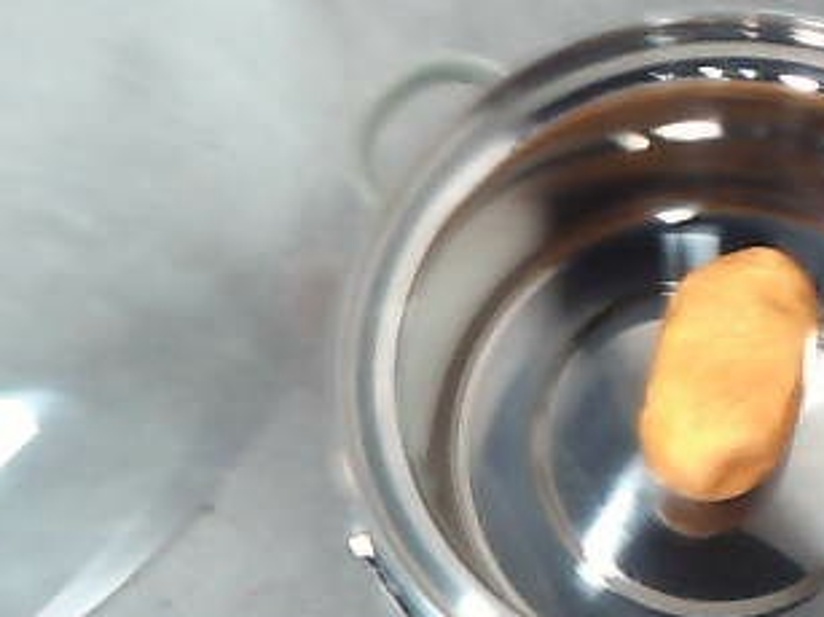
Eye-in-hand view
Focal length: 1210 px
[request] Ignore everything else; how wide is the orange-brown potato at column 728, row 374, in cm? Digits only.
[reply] 5.2
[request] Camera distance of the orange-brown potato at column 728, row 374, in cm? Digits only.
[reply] 38.9
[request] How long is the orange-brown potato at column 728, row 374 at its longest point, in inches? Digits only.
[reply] 3.5
